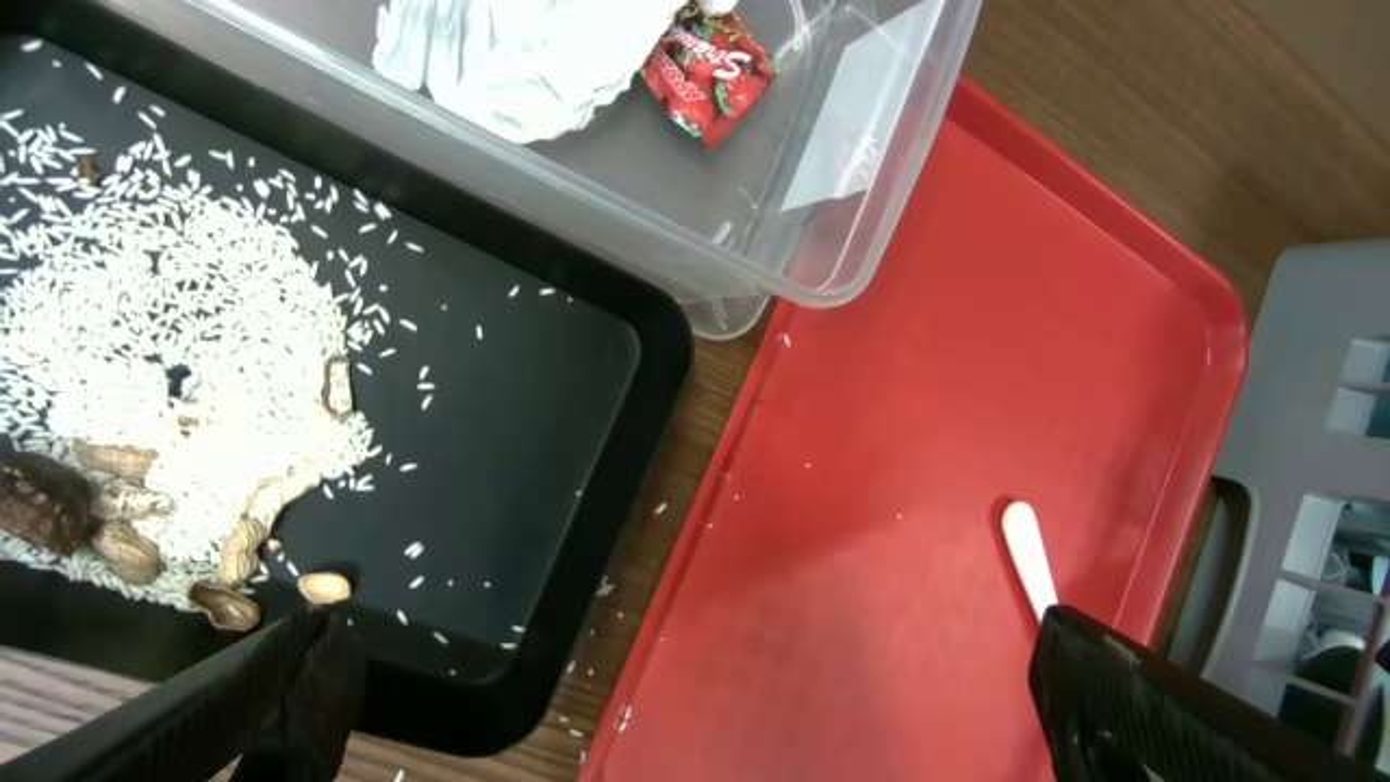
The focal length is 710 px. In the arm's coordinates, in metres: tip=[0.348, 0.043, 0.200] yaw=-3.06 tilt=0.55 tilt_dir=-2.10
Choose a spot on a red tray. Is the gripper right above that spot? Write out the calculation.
Red tray: at (1026, 370)
Where the gripper would land: (527, 466)
Gap right in the image ≈ 0.264 m
Gap up in the image ≈ 0.044 m
Image right, in the arm's axes = (cos(yaw), sin(yaw)) = (cos(-3.06), sin(-3.06)) = (-0.997, -0.082)
Image up, in the arm's axes = (-sin(yaw), cos(yaw)) = (0.082, -0.997)
Move = gap right * image right + gap up * image up = 0.264 * (-0.997, -0.082) + 0.044 * (0.082, -0.997) = (-0.260, -0.066) m
Target = tip + move = (0.348, 0.043) + (-0.260, -0.066) = (0.088, -0.023) m
Length of the move = sqrt((-0.260)^2 + (-0.066)^2) = 0.268 m
Lined up (within 0.02 m)? 0.268 >= 0.02, so no
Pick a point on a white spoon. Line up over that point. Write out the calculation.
White spoon: at (1021, 520)
Where the gripper would land: (527, 466)
Gap right in the image ≈ 0.257 m
Gap up in the image ≈ -0.036 m
Image right, in the arm's axes = (cos(yaw), sin(yaw)) = (cos(-3.06), sin(-3.06)) = (-0.997, -0.082)
Image up, in the arm's axes = (-sin(yaw), cos(yaw)) = (0.082, -0.997)
Move = gap right * image right + gap up * image up = 0.257 * (-0.997, -0.082) + (-0.036) * (0.082, -0.997) = (-0.259, 0.015) m
Target = tip + move = (0.348, 0.043) + (-0.259, 0.015) = (0.089, 0.058) m
Length of the move = sqrt((-0.259)^2 + 0.015^2) = 0.259 m
Lined up already (within 0.02 m)? 0.259 >= 0.02, so no
